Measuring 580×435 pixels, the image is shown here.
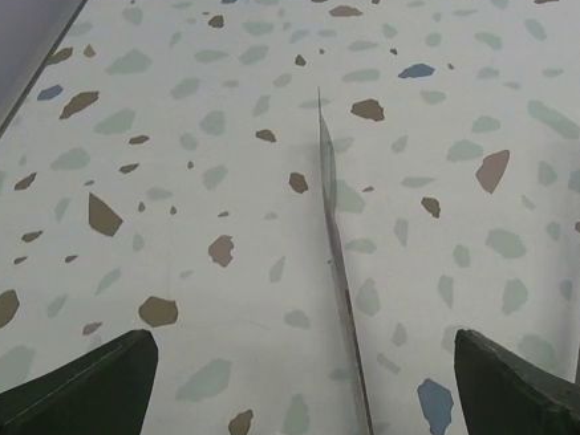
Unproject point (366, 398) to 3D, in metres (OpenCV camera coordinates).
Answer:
(0.029, 0.068, 0.189)

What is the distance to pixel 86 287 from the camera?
243mm

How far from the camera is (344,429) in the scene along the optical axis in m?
0.184

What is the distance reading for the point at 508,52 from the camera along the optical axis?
0.932 ft

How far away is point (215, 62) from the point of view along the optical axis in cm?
32.2

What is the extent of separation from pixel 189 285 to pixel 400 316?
0.309ft

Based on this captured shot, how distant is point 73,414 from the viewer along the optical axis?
0.334 feet

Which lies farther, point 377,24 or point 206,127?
point 377,24

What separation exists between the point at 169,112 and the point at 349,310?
0.164 meters

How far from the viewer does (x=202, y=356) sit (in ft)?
0.695

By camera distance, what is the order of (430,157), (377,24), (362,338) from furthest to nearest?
(377,24) > (430,157) > (362,338)

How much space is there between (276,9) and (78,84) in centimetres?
13.1

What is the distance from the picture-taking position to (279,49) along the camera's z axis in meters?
0.320

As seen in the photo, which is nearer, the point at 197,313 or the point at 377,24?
the point at 197,313

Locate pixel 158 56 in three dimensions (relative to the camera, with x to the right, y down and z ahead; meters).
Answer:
(-0.081, -0.099, 0.336)

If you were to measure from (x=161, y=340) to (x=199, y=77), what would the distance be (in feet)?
0.544

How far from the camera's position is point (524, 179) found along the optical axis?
0.233m

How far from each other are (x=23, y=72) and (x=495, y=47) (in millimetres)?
310

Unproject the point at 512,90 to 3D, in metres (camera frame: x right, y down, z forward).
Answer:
(0.117, -0.066, 0.267)

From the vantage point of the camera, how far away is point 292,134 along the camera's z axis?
0.276m

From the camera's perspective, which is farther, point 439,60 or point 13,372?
point 439,60

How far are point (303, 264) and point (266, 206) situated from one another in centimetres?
3.9

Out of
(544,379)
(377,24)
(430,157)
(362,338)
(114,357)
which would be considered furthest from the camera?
(377,24)
